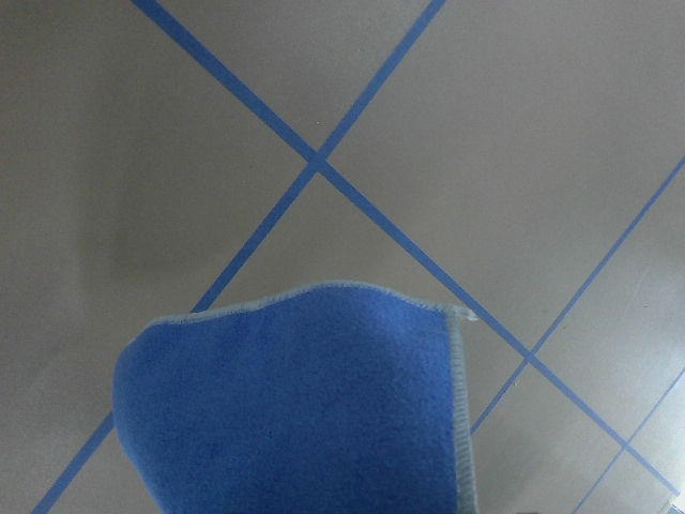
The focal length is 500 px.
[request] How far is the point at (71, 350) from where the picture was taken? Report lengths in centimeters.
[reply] Roughly 34.8 centimeters
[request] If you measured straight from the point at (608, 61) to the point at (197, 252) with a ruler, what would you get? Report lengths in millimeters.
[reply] Roughly 436 millimeters
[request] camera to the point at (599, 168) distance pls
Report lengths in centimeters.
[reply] Roughly 54.8 centimeters
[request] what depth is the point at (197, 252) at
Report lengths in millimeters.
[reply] Roughly 365 millimeters
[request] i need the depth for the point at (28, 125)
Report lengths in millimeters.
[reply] Roughly 288 millimeters
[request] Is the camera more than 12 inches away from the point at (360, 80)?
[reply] Yes
